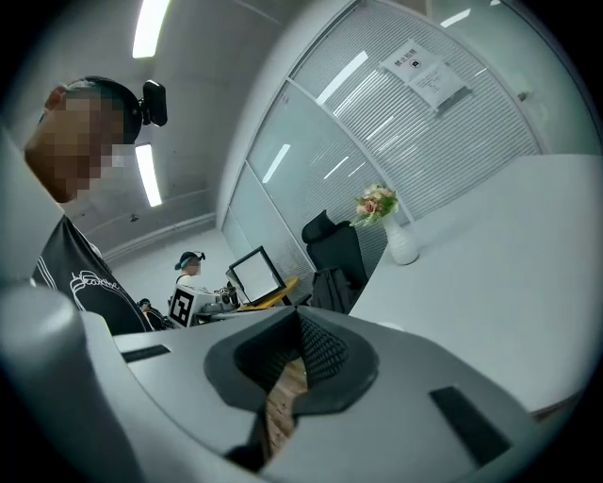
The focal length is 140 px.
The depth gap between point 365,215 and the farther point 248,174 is 1.32 meters.
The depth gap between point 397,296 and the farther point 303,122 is 0.71 meters.
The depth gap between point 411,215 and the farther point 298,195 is 0.59 meters.
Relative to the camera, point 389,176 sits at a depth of 0.83 meters.
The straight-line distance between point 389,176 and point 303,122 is 0.86 meters.
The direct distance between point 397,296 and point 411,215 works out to 0.73 meters.
